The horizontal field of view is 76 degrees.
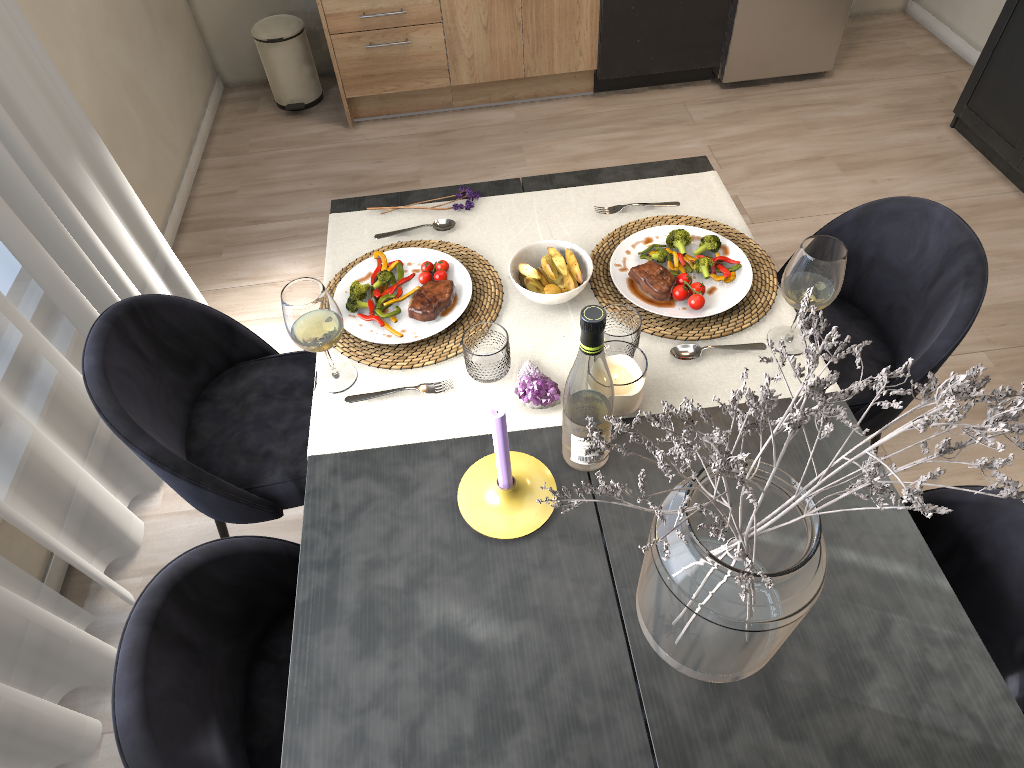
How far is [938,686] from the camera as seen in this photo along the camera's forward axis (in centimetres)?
81.9

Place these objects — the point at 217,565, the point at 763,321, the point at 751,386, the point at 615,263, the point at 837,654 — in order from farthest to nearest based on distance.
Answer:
the point at 615,263, the point at 763,321, the point at 751,386, the point at 217,565, the point at 837,654

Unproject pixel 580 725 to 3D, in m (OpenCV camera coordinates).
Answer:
(0.085, 0.421, 0.813)

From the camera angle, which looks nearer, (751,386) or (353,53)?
(751,386)

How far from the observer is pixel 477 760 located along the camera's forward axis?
2.609 ft

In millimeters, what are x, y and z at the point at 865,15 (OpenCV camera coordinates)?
(1974, -2058, 3681)

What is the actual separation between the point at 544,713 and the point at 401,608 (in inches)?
9.38

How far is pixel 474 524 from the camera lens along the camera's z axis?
987 millimetres

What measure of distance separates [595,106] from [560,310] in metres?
2.314

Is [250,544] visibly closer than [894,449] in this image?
Yes

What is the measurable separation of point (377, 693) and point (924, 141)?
10.438 feet

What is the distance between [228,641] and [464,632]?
449 millimetres

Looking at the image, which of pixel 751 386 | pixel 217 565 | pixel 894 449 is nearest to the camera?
pixel 217 565

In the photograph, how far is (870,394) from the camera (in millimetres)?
1458

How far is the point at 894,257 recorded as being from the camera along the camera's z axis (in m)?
1.476

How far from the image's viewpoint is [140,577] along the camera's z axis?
70.06 inches

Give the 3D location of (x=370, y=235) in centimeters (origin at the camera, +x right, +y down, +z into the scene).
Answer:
(-31.2, -32.8, 145.5)

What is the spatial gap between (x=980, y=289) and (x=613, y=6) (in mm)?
2281

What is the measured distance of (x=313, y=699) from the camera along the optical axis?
2.787 feet

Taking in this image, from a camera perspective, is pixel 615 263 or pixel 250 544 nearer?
pixel 250 544

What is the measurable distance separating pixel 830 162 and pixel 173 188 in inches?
110.35

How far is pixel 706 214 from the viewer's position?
1437mm

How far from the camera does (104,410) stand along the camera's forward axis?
118.3 centimetres
